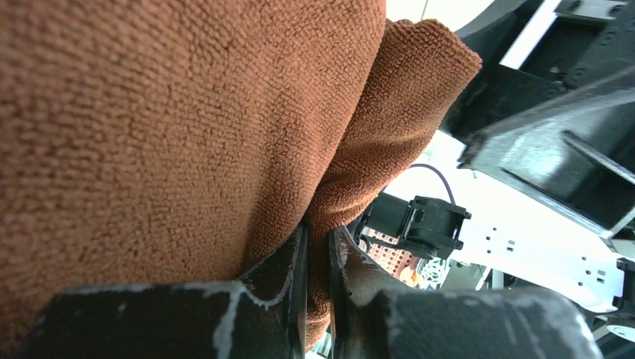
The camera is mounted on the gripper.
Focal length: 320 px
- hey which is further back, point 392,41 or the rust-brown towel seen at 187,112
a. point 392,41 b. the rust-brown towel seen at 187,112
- a
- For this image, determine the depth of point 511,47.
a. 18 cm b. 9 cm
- a
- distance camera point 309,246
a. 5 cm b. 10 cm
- b
